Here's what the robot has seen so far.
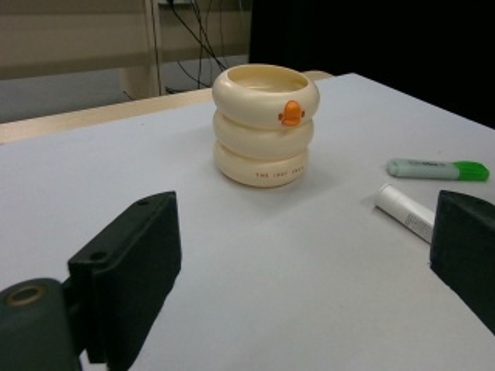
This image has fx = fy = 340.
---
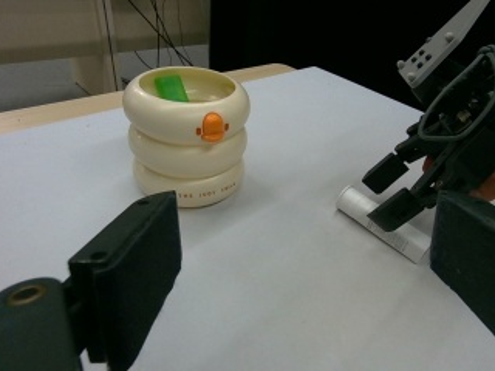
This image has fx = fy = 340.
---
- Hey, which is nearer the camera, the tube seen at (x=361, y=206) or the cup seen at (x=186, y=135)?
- the cup
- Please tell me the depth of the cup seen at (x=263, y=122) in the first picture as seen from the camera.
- 28.7 centimeters
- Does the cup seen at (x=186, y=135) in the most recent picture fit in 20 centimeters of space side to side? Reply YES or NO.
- YES
